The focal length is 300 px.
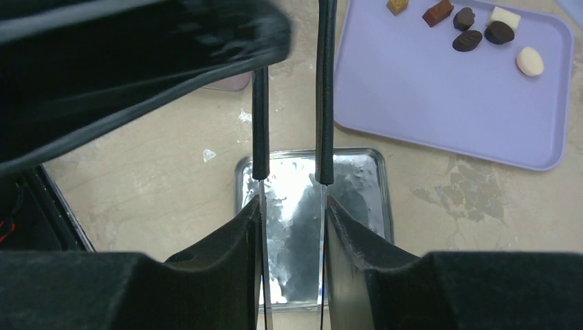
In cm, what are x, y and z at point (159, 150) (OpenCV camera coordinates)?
(-17.8, -2.5, 38.3)

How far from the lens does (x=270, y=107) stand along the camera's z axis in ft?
1.289

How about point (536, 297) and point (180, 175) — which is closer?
point (536, 297)

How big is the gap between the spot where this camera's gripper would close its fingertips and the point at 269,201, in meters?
0.222

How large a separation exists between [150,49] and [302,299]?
0.339m

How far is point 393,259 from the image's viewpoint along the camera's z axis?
7.1cm

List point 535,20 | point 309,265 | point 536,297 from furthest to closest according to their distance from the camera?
1. point 535,20
2. point 309,265
3. point 536,297

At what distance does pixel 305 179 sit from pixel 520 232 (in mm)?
276

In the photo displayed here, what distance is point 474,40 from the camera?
15.49 inches

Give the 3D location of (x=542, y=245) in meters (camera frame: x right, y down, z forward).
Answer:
(0.305, 0.094, 0.366)

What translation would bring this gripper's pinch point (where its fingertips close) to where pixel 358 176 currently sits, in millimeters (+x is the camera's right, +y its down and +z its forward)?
(78, -7, 224)

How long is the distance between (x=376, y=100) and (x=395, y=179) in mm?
107

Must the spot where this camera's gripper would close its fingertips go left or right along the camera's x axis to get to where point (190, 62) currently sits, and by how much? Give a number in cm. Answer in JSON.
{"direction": "left", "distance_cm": 2.5}

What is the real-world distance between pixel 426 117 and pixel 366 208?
0.144m

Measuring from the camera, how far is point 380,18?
411 mm

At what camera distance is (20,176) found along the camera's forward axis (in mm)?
367

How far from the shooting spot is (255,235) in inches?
3.91

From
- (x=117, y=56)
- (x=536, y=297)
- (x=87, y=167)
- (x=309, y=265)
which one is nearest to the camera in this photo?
(x=536, y=297)

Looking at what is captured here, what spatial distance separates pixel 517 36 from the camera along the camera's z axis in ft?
1.334

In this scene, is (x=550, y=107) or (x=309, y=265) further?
(x=550, y=107)

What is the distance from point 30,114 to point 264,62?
0.180 feet

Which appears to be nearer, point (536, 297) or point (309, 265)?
point (536, 297)

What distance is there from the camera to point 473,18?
1.301 feet

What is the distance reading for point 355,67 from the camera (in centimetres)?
40.0

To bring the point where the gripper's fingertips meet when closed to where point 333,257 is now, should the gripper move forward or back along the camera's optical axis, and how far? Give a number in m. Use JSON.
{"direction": "back", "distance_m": 0.057}

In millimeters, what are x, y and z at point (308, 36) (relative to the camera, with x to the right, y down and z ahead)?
(15, -184, 409)

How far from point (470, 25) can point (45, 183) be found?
0.592 meters
